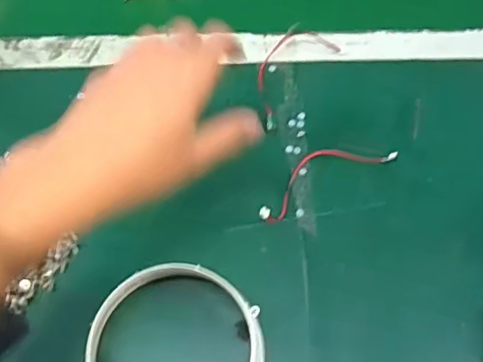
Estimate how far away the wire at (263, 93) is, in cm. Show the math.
Opposite edges: (338, 45), (266, 131)
Real span ~ 11.1 cm
Span in the image = sqrt((338 - 266)**2 + (131 - 45)**2) = 112 px
Focal length ~ 530 px
Depth = focal length * real span / span in the image = 530 * 11.1 / 112 = 52.5 cm
